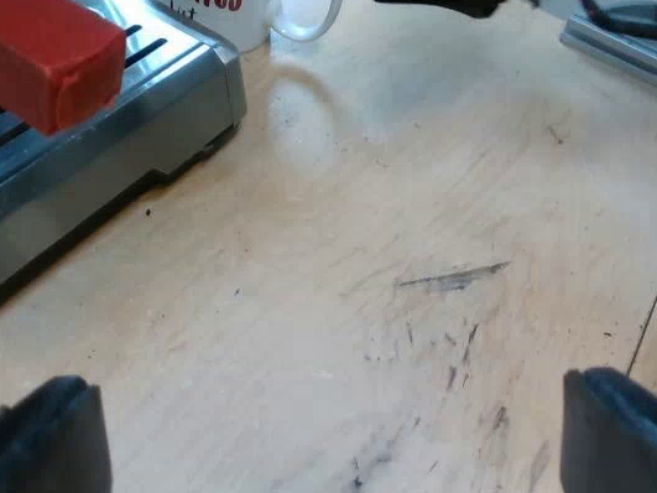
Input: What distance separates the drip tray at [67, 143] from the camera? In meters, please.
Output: The drip tray at [67, 143] sits about 0.315 m away.
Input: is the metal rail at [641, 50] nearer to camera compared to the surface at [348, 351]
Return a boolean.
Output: False
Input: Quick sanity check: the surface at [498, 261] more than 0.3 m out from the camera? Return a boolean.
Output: True
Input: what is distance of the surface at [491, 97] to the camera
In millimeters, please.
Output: I'd say 505 mm.
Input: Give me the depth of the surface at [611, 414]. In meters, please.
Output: It's about 0.101 m away.
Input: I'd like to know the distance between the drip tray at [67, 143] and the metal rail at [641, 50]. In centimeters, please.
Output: The distance is about 43.4 cm.
